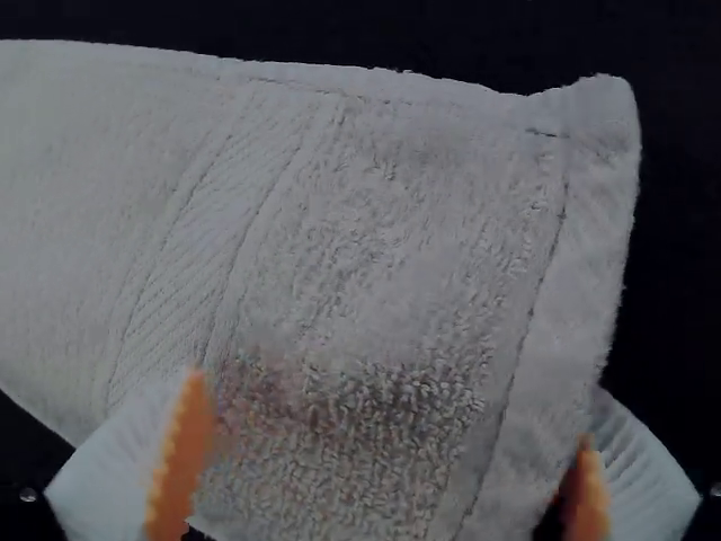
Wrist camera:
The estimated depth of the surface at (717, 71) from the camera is 140 millimetres.
